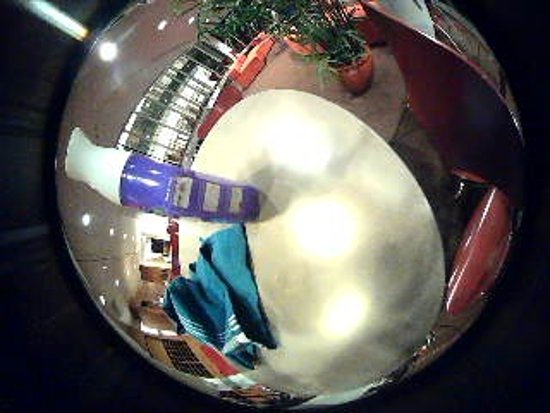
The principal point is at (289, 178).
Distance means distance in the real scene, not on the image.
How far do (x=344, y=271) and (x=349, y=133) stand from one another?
0.111 m

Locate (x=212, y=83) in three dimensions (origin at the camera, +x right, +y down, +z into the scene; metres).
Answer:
(-3.230, -3.573, 4.037)

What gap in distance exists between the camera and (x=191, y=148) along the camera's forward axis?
11.122 ft

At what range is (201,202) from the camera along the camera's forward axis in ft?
0.286

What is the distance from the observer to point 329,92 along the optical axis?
3.872ft

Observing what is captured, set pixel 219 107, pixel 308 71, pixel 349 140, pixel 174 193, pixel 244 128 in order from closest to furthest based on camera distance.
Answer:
pixel 174 193
pixel 349 140
pixel 244 128
pixel 219 107
pixel 308 71

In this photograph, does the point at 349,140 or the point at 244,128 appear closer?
the point at 349,140

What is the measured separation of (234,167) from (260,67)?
4064 millimetres

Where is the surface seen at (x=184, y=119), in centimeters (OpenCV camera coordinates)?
(-361.9, -175.8, 335.7)

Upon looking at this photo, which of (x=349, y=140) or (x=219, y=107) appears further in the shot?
(x=219, y=107)

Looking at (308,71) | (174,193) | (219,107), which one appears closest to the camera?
(174,193)

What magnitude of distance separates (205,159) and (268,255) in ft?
1.328

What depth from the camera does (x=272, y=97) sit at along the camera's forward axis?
0.672 ft

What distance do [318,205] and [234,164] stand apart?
0.178 metres

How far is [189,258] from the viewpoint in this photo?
30.1 cm

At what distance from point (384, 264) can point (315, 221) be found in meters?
0.062

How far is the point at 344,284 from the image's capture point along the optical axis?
72 millimetres

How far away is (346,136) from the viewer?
4.16 inches

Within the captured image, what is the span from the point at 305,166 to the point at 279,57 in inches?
145.32

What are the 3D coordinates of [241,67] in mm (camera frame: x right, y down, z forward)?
(-1539, -3160, 3097)

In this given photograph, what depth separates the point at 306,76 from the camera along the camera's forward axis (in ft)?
5.003

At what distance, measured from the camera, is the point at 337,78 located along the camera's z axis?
0.839 metres

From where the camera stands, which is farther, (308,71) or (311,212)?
(308,71)
